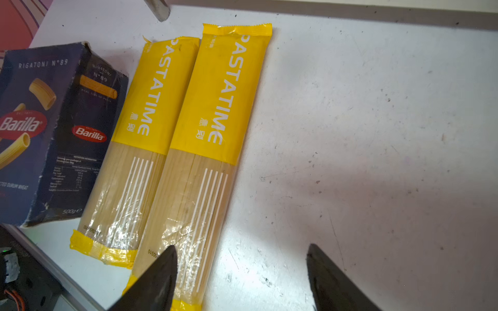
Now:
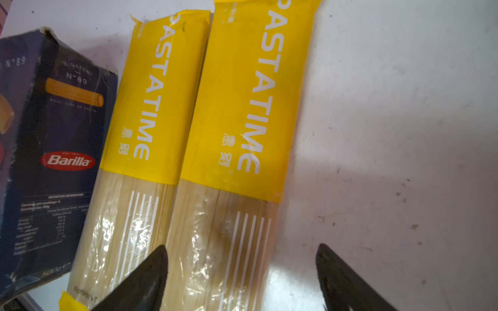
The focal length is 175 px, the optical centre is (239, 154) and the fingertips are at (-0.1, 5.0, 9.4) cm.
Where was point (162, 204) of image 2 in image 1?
[155, 167]
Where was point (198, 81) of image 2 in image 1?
[187, 84]
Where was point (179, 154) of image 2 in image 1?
[170, 132]
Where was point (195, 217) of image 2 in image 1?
[178, 172]
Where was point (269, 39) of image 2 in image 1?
[234, 59]
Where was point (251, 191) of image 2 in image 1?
[216, 156]
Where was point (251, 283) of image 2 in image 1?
[210, 217]
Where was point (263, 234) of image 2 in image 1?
[221, 184]
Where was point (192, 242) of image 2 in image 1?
[173, 189]
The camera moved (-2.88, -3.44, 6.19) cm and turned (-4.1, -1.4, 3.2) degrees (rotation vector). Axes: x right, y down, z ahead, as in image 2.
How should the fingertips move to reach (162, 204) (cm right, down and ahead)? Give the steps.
In image 1: (155, 167)
Lens distortion: small
Without the rotation = (155, 167) rotated by (4.1, 1.4, -3.2) degrees = (161, 159)
Parallax in y = 159 - 204 = -45 px
Pixels from centre = 159 - 154 = 5 px
Depth = (focal length * move down - pixels from centre * move ahead) / parallax = (175 * (-3.44) - 5 * 6.19) / (-45) = (-602 - 30.95) / (-45) = -632.95 / (-45) = 14.1 cm
Right of the camera ~ -6.1 cm
Down from the camera ~ 3.7 cm
Offset = (right, down, depth) - fingertips = (-6.1, 3.7, 14.1) - (-0.1, 5.0, 9.4) = (-6.0, -1.3, 4.7) cm
Would closing now pinch that exact spot? no
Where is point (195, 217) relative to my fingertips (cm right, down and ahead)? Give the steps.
In image 1: (178, 172)
Lens distortion: small
Without the rotation = (178, 172) rotated by (4.1, 1.4, -3.2) degrees = (184, 163)
Parallax in y = 163 - 217 = -54 px
Pixels from centre = 163 - 154 = 9 px
Depth = (focal length * move down - pixels from centre * move ahead) / parallax = (175 * (-3.44) - 9 * 6.19) / (-54) = (-602 - 55.71) / (-54) = -657.71 / (-54) = 12.2 cm
Right of the camera ~ -3.0 cm
Down from the camera ~ 4.1 cm
Offset = (right, down, depth) - fingertips = (-3.0, 4.1, 12.2) - (-0.1, 5.0, 9.4) = (-2.9, -0.9, 2.8) cm
Would closing now pinch that exact spot? no
